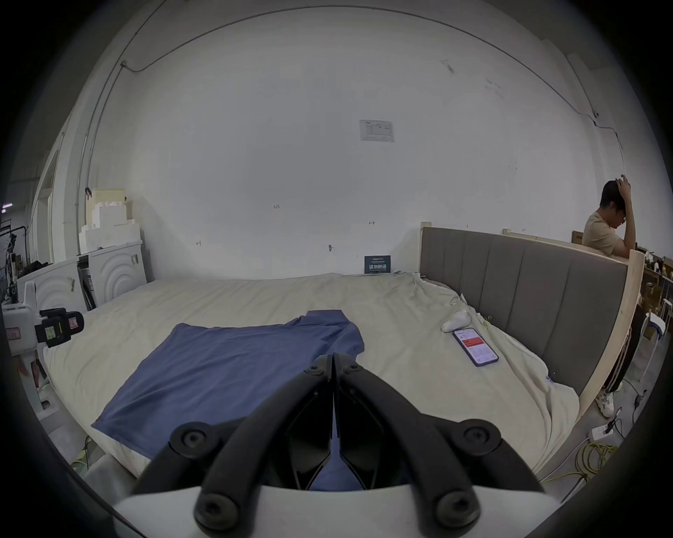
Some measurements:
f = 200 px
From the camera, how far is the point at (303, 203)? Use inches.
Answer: 47.4 inches
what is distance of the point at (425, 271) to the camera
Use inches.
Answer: 43.2 inches
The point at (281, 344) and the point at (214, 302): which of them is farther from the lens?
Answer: the point at (214, 302)
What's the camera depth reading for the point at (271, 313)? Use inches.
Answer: 28.7 inches
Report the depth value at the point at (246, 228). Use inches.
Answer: 48.5 inches
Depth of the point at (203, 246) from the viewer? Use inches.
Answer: 49.2 inches
